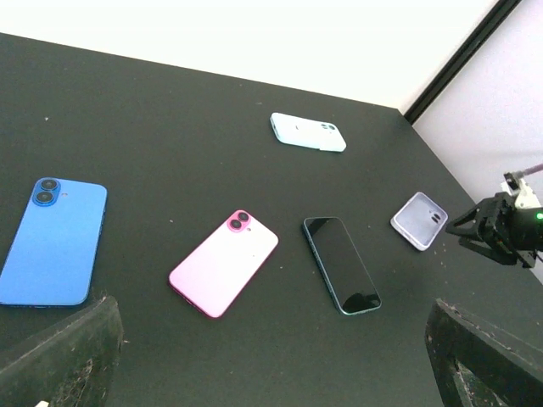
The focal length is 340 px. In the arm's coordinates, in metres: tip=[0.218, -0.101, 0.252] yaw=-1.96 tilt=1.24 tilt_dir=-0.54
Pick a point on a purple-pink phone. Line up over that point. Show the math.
Purple-pink phone: pixel (215, 271)
Going straight down, the gripper lands: below the picture
Gap right in the picture ~ 0.029 m
Gap up in the picture ~ 0.161 m
Picture right, in the arm's axes = (cos(yaw), sin(yaw)) = (cos(-1.96), sin(-1.96)) = (-0.379, -0.925)
Picture up, in the arm's axes = (-sin(yaw), cos(yaw)) = (0.925, -0.379)
Move = gap right * picture right + gap up * picture up = 0.029 * (-0.379, -0.925) + 0.161 * (0.925, -0.379) = (0.138, -0.088) m
Target = tip + move = (0.218, -0.101) + (0.138, -0.088) = (0.356, -0.189) m
Length of the move = sqrt(0.138**2 + (-0.088)**2) = 0.164 m
Already lined up (within 0.02 m)? 0.164 >= 0.02, so no
